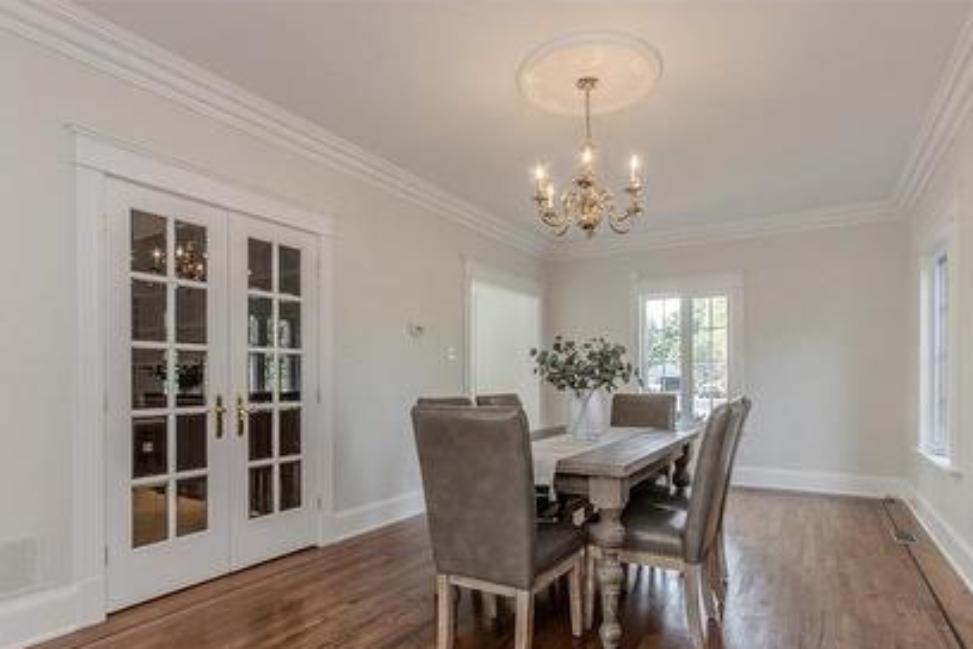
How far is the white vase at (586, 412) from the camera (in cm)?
314.1
